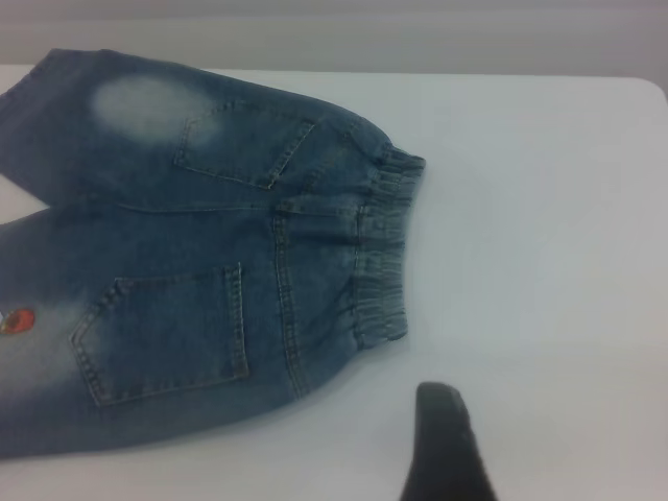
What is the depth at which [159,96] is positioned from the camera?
2.274ft

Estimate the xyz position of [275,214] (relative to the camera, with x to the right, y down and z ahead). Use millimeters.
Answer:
(-49, -38, 573)

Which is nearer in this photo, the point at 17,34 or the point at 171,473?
the point at 171,473

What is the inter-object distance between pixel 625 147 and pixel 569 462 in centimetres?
34.2

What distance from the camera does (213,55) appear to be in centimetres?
81.6

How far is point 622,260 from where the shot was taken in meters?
0.543

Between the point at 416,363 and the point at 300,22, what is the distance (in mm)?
469

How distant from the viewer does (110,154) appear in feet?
2.080

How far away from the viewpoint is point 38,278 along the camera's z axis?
53.3 centimetres

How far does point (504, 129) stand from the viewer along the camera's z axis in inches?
26.00

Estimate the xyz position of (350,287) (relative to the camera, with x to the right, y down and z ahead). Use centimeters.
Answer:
(1.7, 2.5, 51.4)

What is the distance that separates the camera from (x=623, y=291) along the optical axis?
523 millimetres

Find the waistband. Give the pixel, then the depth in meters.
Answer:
(384,251), 0.541 meters

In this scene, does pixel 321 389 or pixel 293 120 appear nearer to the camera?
pixel 321 389

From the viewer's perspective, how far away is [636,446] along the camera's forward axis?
44.3 centimetres

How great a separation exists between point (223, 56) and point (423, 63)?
0.827 feet

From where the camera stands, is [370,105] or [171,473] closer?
[171,473]

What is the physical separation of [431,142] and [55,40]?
0.521 m
